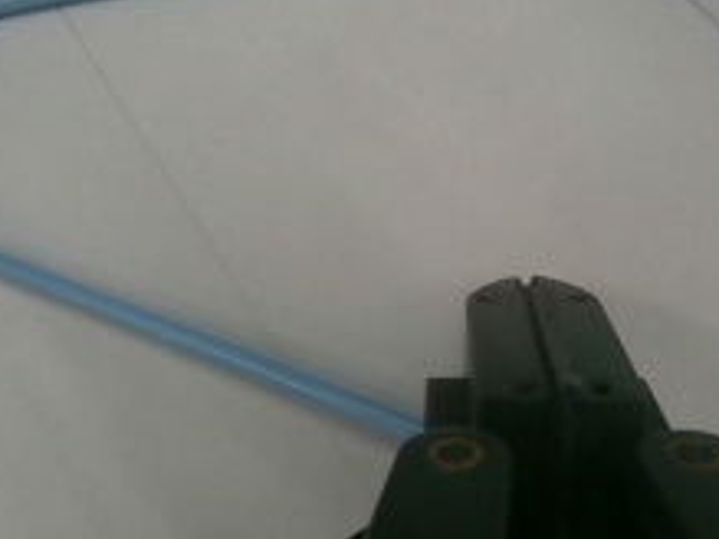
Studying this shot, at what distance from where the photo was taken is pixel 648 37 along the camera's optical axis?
11.7cm

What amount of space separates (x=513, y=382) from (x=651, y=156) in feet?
0.186

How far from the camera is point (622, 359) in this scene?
3.00 inches

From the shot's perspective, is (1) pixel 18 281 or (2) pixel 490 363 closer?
(2) pixel 490 363

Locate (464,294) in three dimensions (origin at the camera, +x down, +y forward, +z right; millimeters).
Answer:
(4, 116, 17)

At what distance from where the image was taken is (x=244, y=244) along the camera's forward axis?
132mm

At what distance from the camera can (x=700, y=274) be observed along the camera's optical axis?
0.343 ft

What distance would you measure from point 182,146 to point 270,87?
0.066 ft

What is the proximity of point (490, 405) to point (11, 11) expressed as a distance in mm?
143

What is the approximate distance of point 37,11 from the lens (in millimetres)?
162

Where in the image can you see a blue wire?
(96, 307)

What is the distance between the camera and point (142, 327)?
0.439 feet

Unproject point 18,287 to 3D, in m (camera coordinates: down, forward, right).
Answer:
(0.004, 0.145, -0.064)

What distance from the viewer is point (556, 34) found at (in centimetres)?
12.3

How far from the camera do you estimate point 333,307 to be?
0.123 m

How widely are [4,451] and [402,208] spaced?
8.4 cm

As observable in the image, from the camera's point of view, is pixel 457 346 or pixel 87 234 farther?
pixel 87 234
